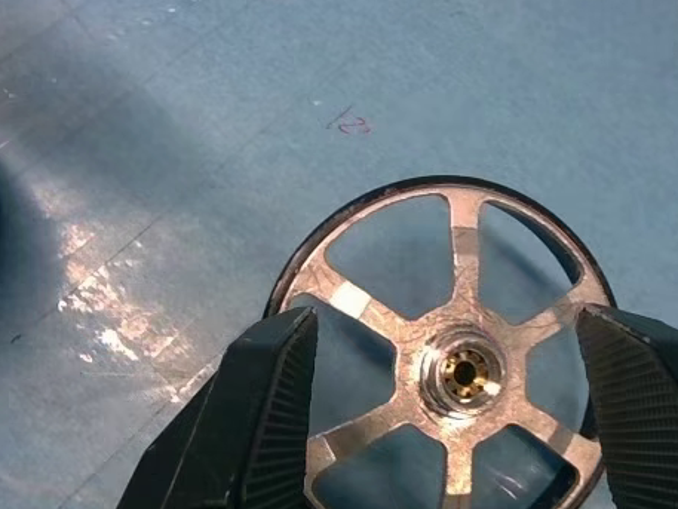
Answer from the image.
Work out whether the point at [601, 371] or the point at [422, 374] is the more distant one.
the point at [422, 374]
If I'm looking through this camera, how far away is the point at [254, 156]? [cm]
17.8 cm
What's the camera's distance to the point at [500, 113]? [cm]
19.1 cm
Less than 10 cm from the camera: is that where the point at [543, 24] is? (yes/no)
no
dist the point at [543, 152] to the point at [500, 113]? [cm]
1.9 cm
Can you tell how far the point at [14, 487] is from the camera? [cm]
14.2 cm
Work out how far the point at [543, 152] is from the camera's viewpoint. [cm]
18.6 cm
